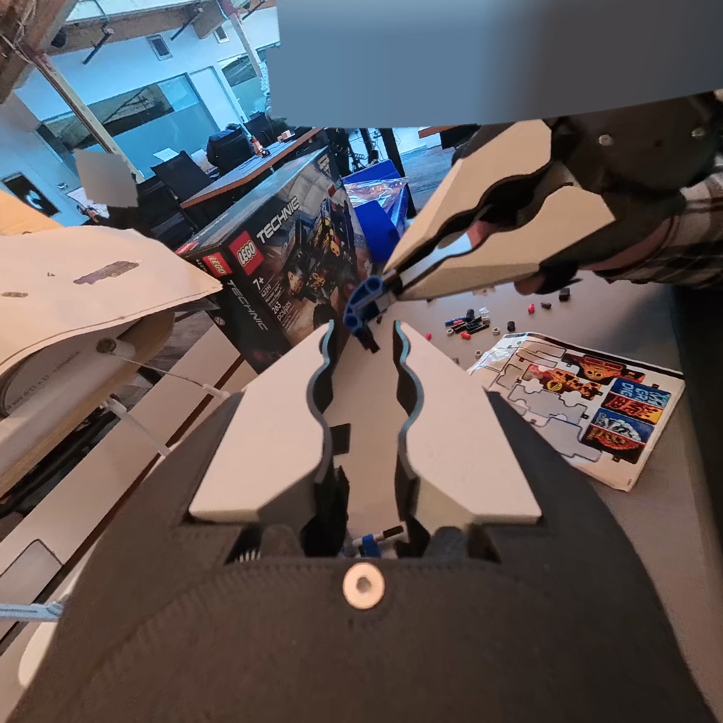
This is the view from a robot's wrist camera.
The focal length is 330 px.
- 3D distance between point (443, 338) and point (686, 530): 24.1 centimetres.
- distance camera to point (23, 426): 19.8 centimetres.
- point (365, 344) to point (717, 433) dist: 22.4 centimetres.
- point (395, 554) distance to camera: 23.2 centimetres.
- extra camera distance point (443, 338) compared to point (711, 554): 19.8 centimetres.
